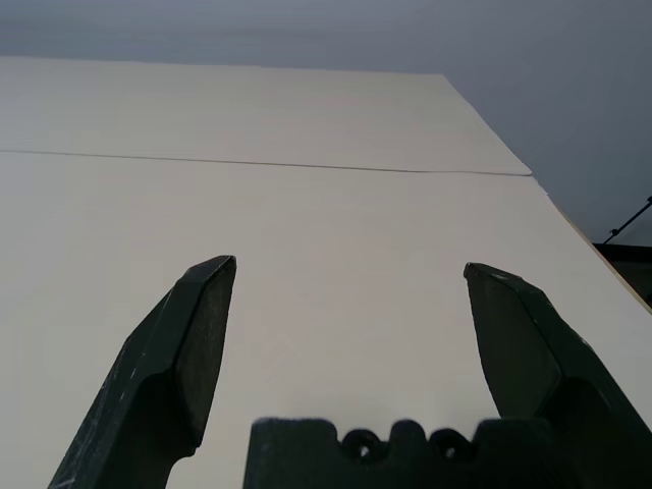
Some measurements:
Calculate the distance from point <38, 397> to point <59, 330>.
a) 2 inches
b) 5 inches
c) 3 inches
a
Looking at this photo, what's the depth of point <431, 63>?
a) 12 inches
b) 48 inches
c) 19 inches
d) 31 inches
d
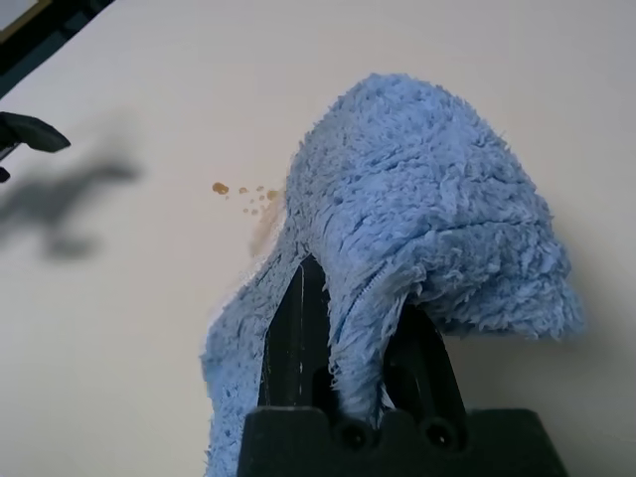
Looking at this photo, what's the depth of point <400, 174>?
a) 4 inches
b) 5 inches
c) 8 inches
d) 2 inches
a
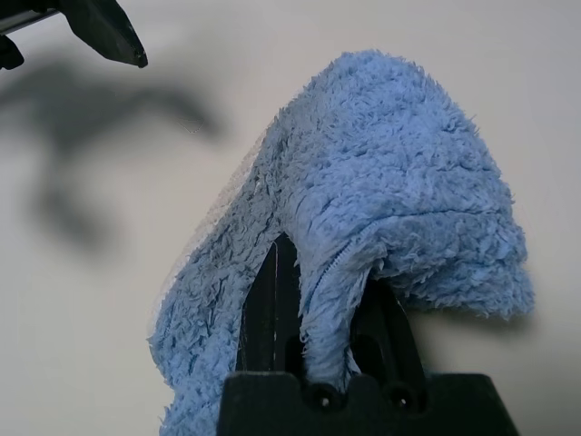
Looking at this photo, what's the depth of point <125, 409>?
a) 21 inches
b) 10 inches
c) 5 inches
c
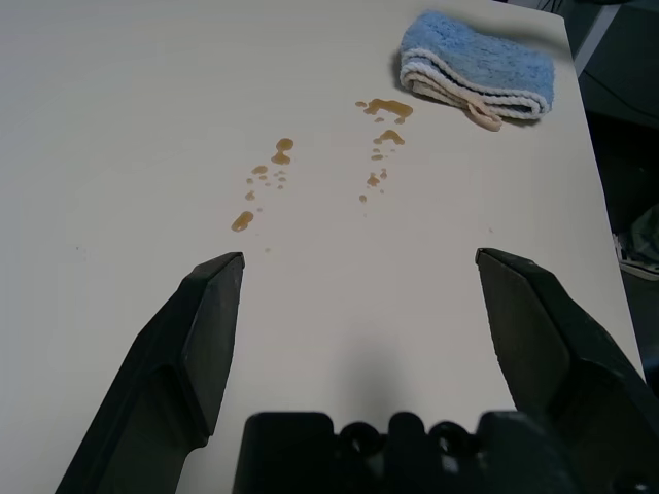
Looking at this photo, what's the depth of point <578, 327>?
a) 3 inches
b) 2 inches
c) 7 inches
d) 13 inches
a
